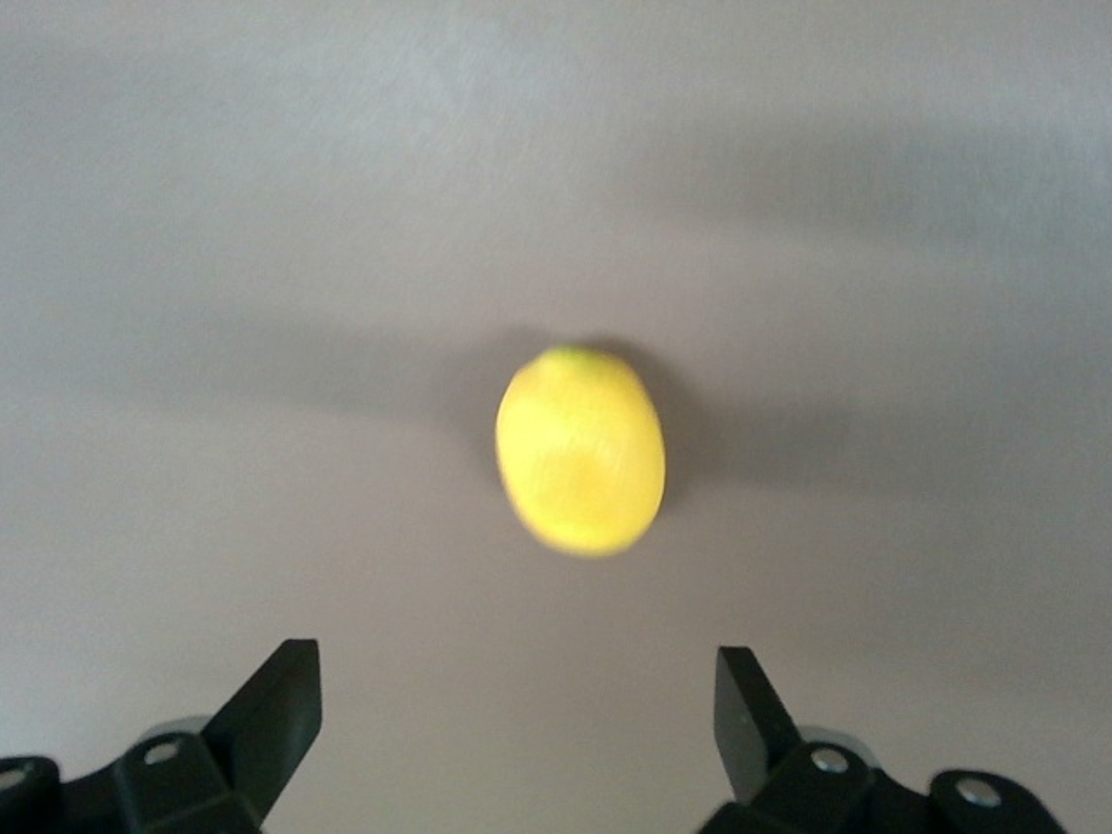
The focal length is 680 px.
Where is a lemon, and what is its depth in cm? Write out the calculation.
Position in the image: (579, 449)
Endpoints: (496, 451), (666, 451)
Span in pixels = 666 - 496 = 170 px
Physical span ~ 6.6 cm
Depth = focal length * physical span / span in pixels = 680 * 6.6 / 170 = 26.4 cm
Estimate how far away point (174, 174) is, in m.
0.27
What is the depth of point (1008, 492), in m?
0.28
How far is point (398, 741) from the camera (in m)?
0.38
